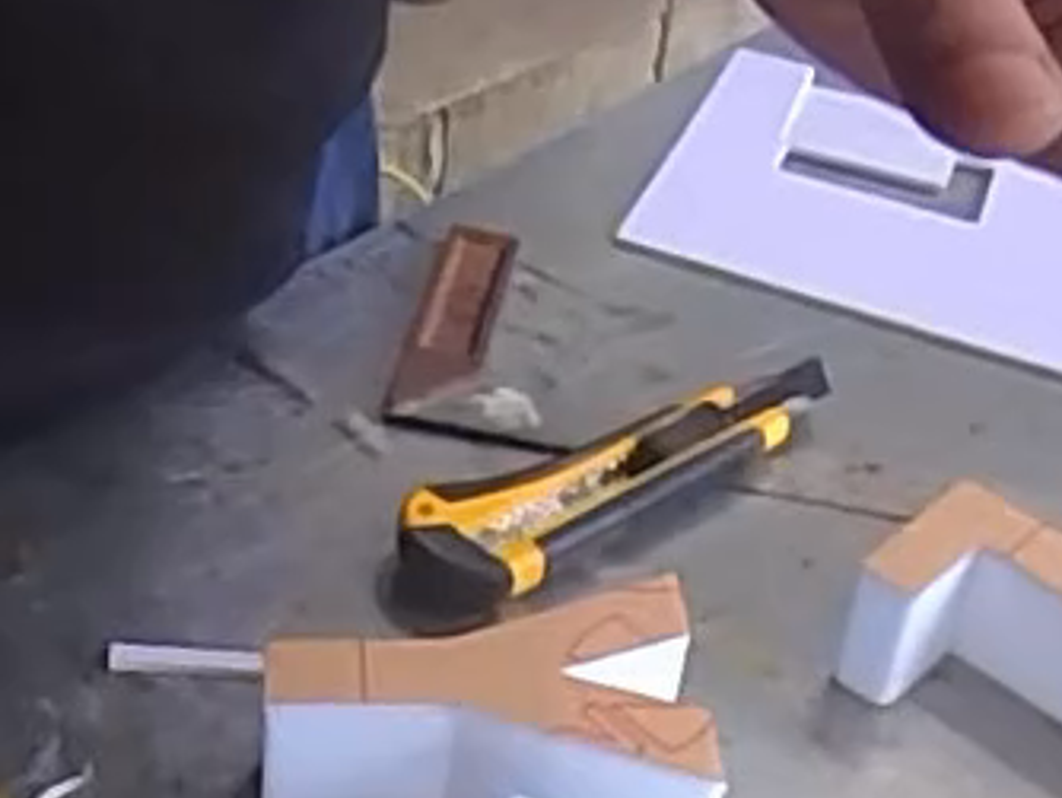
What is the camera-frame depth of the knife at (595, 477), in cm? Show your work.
Edges: (398, 537), (829, 391)
True size parallel to the image plane: about 14.2 cm
Size in pixels = sqrt((829 - 398)^2 + (537 - 391)^2) = 455 px
Focal length: about 1890 px
Distance from the camera = focal length * true size / size in pixels = 1890 * 14.2 / 455 = 59.0 cm
